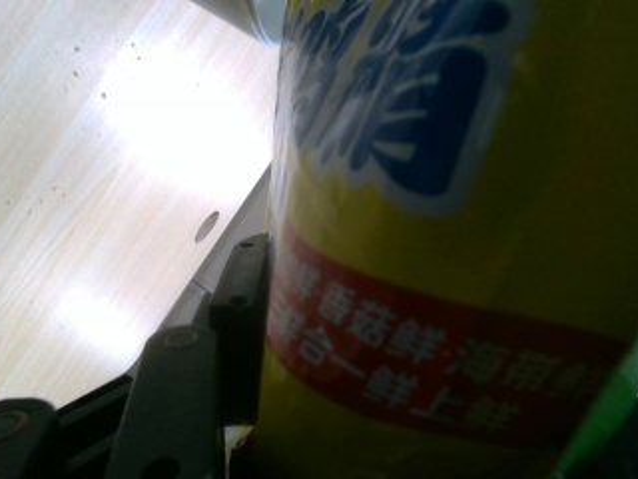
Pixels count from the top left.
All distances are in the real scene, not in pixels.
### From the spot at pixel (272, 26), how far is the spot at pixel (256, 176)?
roughly 38.0 cm

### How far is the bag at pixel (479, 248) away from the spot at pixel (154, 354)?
Roughly 5.7 cm in a straight line.

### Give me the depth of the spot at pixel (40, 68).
It's 18.2 cm away.

